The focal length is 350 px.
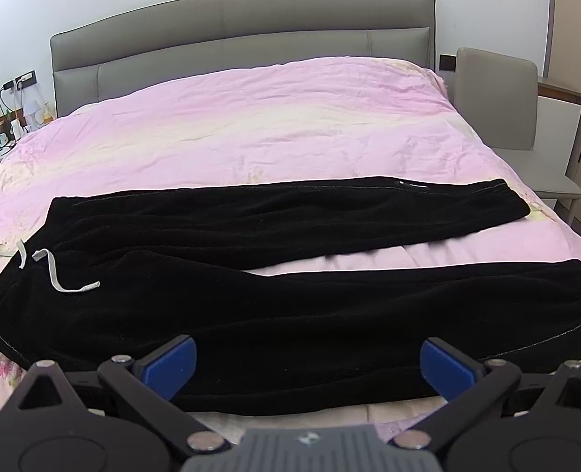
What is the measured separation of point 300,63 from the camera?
1.15 metres

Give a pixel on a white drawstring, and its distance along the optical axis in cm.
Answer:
[51, 267], 48.4 cm

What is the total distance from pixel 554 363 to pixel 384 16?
4.885 ft

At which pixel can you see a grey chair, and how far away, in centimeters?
[502,100], 109.4 centimeters

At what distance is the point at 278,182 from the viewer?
66.2cm

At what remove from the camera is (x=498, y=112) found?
1.12 meters

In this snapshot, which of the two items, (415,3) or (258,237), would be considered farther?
(415,3)

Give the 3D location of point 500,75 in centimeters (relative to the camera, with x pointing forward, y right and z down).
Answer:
(105.9, 80.1, -64.4)

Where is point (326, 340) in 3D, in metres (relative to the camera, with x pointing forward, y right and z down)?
(0.360, 0.038, 0.113)

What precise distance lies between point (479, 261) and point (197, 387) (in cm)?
40.5

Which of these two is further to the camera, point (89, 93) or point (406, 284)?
point (89, 93)

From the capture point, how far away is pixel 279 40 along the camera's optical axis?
1.30m

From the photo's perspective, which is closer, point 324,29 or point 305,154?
point 305,154

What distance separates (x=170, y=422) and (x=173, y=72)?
1553 millimetres

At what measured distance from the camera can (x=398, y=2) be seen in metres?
1.22

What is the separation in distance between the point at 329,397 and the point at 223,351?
0.13 meters

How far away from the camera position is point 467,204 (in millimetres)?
549

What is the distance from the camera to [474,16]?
1286 mm

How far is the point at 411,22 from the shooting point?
126.0 centimetres
